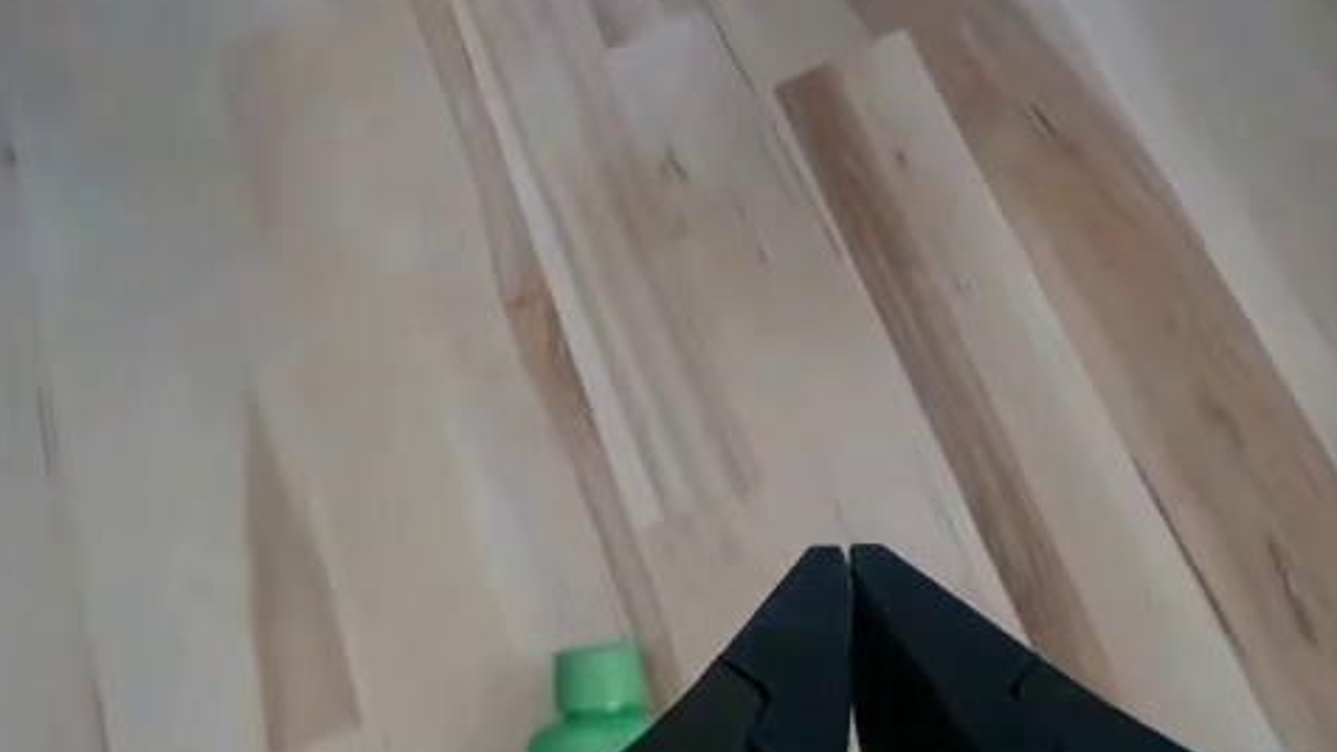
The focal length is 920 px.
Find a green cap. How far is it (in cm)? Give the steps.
Pixel: (600, 685)
Edges: (554, 681), (644, 675)
Size in the image = √((644 − 554)² + (681 − 675)²) = 90 px
Actual size ≈ 2.3 cm
Depth = focal length × actual size / size in the image = 920 × 2.3 / 90 = 23.5 cm
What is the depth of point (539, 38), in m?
0.30
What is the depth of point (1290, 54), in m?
0.25
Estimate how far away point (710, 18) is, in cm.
29.3
